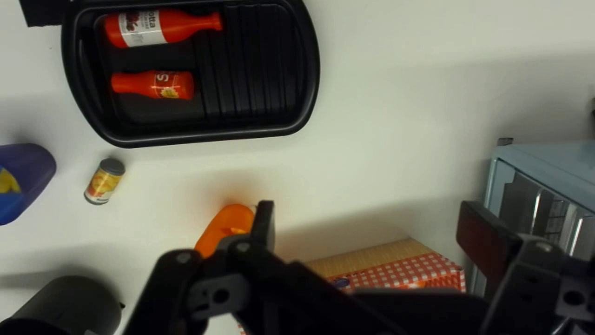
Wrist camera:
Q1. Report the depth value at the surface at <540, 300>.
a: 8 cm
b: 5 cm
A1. a

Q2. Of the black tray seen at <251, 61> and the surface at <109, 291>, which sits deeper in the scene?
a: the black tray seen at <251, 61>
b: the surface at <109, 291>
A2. b

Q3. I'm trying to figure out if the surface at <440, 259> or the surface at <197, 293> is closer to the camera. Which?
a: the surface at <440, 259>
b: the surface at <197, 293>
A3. b

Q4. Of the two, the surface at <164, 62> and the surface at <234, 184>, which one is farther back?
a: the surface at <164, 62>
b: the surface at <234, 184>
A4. b

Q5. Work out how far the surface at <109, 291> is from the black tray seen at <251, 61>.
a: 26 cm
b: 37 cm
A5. b

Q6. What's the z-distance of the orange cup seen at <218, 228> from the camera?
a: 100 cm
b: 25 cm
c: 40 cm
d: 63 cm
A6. c

